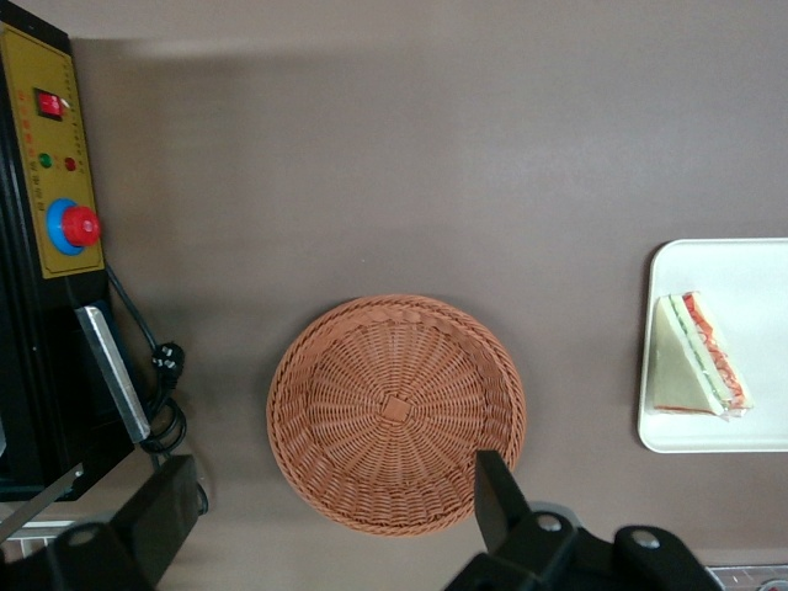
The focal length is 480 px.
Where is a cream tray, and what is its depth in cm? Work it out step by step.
Pixel: (751, 264)
Endpoints: (712, 239), (712, 452)
Apparent size = 452 - 239 = 213 px
Actual size ≈ 26.7 cm
Depth = focal length × actual size / apparent size = 480 × 26.7 / 213 = 60.2 cm
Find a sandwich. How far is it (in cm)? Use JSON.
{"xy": [701, 355], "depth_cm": 51.6}
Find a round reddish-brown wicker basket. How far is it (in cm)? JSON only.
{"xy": [394, 413], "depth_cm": 57.7}
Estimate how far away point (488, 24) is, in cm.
51.5
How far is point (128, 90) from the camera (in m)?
0.53
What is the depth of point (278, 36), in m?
0.52
